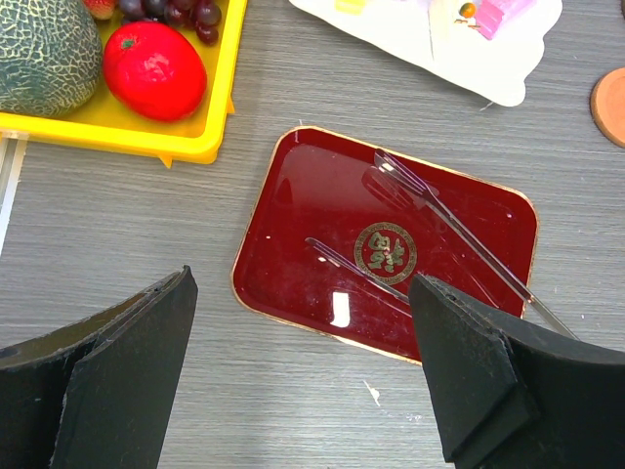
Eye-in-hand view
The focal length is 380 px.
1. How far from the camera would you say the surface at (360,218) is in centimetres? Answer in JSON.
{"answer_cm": 34.0}
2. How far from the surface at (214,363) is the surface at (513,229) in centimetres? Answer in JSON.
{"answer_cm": 28.4}
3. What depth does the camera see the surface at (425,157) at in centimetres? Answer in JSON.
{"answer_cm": 35.8}
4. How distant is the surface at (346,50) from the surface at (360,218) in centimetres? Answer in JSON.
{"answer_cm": 17.2}
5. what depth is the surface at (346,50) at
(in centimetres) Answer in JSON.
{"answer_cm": 37.7}
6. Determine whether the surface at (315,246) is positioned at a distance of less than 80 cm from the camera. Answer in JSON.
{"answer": true}
